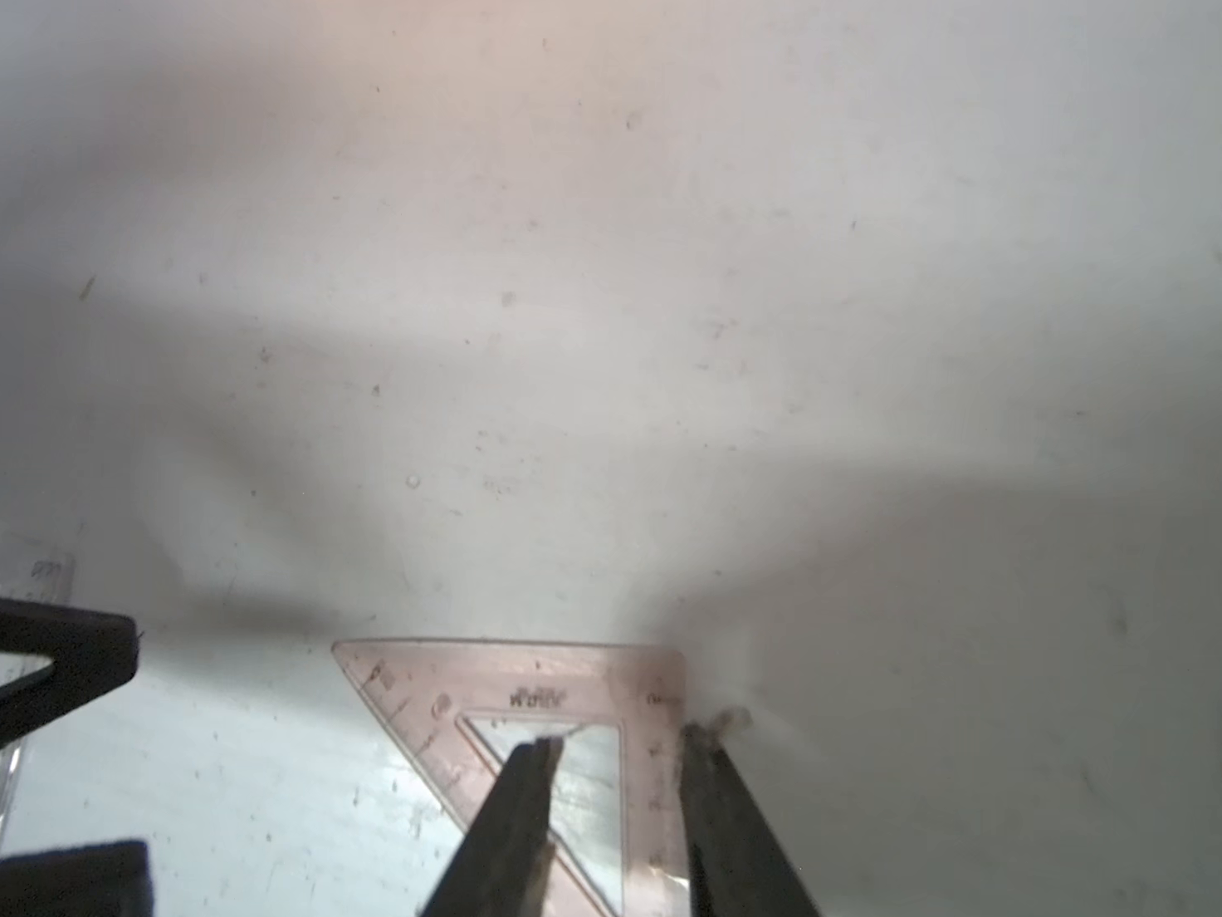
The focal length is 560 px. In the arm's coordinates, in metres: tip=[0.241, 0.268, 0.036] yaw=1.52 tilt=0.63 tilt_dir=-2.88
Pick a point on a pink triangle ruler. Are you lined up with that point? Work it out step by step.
Pink triangle ruler: at (528, 679)
Going straight down, the gripper lands at: (638, 720)
Gap right in the image ≈ -0.025 m
Gap up in the image ≈ 0.007 m
Image right, in the arm's axes = (cos(yaw), sin(yaw)) = (cos(1.52), sin(1.52)) = (0.051, 0.999)
Image up, in the arm's axes = (-sin(yaw), cos(yaw)) = (-0.999, 0.051)
Move = gap right × image right + gap up × image up = -0.025 × (0.051, 0.999) + 0.007 × (-0.999, 0.051) = (-0.008, -0.025) m
Goal = tip + move = (0.241, 0.268) + (-0.008, -0.025) = (0.233, 0.243) m
Distance to move = √((-0.008)² + (-0.025)²) = 0.026 m
Lined up (within 0.02 m)? 0.026 ≥ 0.02, so no
